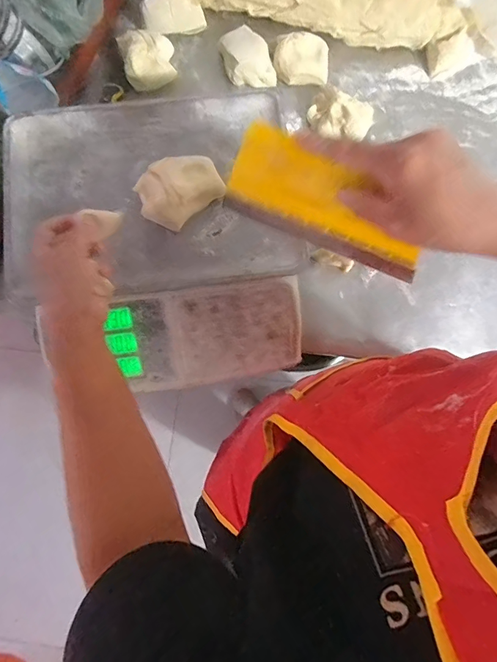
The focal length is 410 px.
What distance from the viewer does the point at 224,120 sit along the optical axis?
0.486 m

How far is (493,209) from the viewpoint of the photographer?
0.861ft

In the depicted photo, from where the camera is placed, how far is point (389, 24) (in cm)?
58.9

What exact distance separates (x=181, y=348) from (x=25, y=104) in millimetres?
463

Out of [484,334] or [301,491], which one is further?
[484,334]

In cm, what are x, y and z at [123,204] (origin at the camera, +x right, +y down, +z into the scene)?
(-15.1, -15.4, 48.1)

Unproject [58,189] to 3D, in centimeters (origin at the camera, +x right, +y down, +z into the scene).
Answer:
(-22.6, -16.8, 46.7)

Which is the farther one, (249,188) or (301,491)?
(249,188)

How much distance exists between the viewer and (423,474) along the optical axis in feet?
0.750

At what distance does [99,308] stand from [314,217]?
0.714 feet

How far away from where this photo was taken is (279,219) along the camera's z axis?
0.399 meters

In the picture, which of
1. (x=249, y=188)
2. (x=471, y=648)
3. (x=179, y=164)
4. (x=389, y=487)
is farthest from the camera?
(x=179, y=164)

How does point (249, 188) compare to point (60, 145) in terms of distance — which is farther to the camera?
point (60, 145)

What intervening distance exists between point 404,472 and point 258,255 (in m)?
0.297

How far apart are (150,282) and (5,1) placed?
42.0 centimetres

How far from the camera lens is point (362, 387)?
13.07 inches

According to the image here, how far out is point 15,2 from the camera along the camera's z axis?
511mm

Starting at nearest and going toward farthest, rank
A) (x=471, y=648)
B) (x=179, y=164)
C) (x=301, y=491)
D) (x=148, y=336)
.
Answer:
1. (x=471, y=648)
2. (x=301, y=491)
3. (x=179, y=164)
4. (x=148, y=336)

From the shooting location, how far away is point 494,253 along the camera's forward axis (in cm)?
27.4

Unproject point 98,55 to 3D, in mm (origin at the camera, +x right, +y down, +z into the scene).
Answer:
(-238, -438, 612)

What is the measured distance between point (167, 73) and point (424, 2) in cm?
38.6

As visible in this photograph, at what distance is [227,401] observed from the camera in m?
1.234

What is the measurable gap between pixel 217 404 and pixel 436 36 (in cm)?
99.8
